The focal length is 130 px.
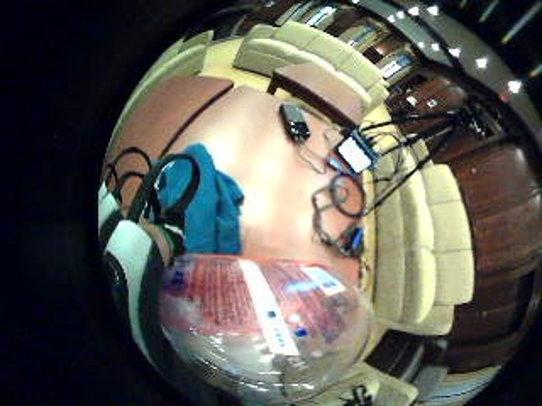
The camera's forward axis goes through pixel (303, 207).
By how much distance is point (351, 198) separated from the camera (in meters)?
0.433

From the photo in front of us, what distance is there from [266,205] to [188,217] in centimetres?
16.4

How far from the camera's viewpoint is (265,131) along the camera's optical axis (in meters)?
0.337

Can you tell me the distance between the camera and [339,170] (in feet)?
1.413

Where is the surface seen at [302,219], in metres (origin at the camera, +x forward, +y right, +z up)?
(0.321, -0.002, -0.029)

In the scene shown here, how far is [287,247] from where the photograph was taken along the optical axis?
0.283 metres

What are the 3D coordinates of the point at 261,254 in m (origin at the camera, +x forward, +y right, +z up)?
(0.254, -0.088, -0.100)

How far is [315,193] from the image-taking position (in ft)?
1.167

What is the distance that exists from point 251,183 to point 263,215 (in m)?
0.081

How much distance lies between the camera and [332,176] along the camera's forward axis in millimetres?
417

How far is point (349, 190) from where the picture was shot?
0.442 metres

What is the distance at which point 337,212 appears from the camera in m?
0.388

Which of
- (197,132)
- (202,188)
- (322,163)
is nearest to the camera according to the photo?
(202,188)

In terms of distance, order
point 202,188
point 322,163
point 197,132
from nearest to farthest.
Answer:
point 202,188
point 197,132
point 322,163

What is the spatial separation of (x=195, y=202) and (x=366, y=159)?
0.501 m

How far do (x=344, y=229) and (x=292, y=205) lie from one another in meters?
0.181

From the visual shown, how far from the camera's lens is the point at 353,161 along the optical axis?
44.3 centimetres

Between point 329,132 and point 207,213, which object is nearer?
point 207,213

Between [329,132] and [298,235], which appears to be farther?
[329,132]

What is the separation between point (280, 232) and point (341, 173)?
296 mm

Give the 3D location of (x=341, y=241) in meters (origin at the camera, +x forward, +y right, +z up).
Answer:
(0.359, 0.111, -0.098)

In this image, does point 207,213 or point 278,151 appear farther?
point 278,151

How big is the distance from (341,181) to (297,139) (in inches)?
8.09
